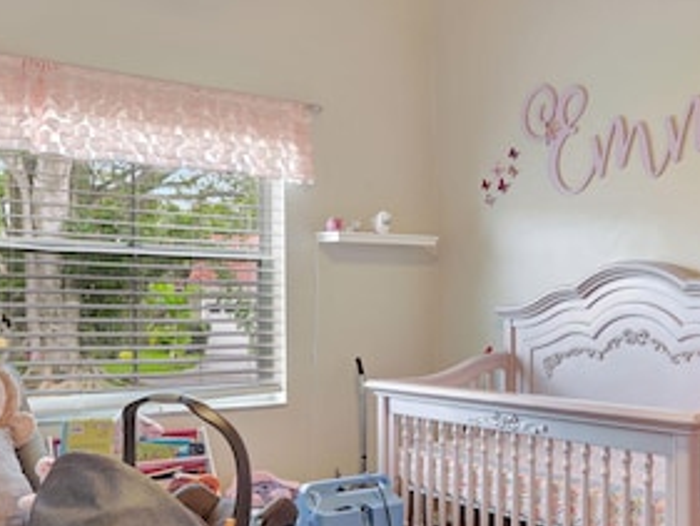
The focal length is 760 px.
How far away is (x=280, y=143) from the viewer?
3.45 meters

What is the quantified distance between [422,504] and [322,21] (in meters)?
2.25

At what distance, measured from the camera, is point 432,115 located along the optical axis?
13.2 feet

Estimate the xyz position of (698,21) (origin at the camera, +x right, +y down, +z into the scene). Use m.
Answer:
(1.25, -0.85, 2.80)

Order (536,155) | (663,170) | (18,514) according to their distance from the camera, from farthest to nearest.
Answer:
(536,155)
(663,170)
(18,514)

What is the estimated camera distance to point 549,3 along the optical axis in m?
3.39

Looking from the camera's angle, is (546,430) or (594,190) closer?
(546,430)

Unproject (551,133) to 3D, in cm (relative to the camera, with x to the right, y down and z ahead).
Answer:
(87, -55, 334)

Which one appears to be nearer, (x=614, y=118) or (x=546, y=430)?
(x=546, y=430)

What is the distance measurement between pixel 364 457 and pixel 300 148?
1448 millimetres

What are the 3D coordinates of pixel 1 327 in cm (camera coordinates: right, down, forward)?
(-132, 25, 289)

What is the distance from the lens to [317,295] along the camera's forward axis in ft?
11.7

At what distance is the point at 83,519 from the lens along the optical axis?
4.49 feet

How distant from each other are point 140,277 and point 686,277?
2.13 meters

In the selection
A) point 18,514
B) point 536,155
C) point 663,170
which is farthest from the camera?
point 536,155

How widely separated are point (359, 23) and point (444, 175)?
2.76 ft

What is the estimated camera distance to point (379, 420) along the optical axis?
9.53 feet

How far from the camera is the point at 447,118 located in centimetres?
394

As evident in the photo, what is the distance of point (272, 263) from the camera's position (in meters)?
3.52

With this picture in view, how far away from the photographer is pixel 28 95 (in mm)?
2896

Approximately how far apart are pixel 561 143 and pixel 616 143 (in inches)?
11.2

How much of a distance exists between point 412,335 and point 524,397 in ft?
5.08

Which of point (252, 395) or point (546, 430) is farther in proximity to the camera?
point (252, 395)
